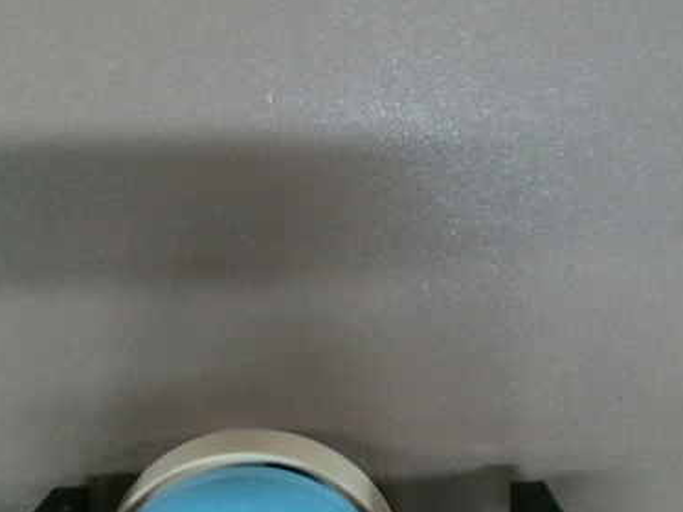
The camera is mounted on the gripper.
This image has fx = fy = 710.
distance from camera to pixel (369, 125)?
I'd estimate 0.143 metres.
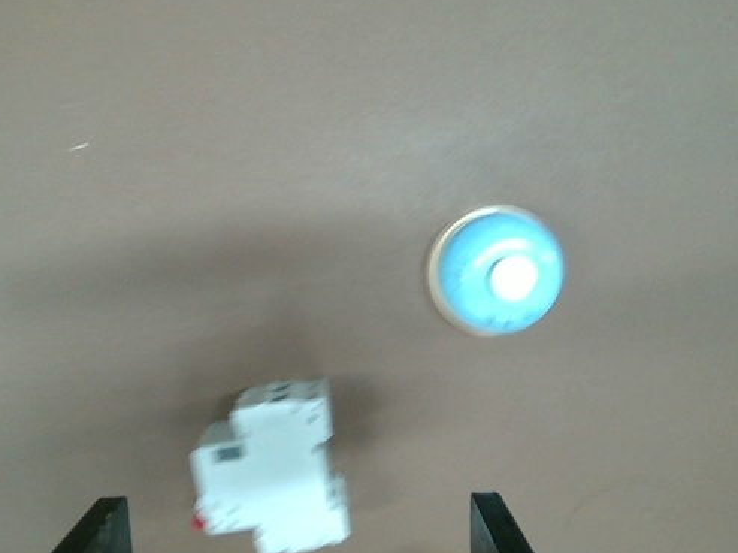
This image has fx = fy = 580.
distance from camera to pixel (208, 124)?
I'd estimate 0.287 metres.
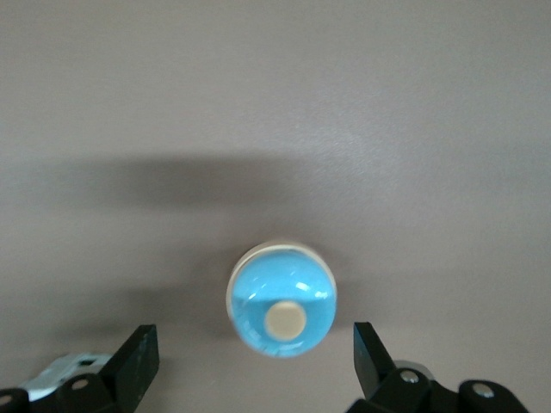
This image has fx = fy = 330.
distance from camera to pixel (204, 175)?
I'd estimate 0.197 metres.
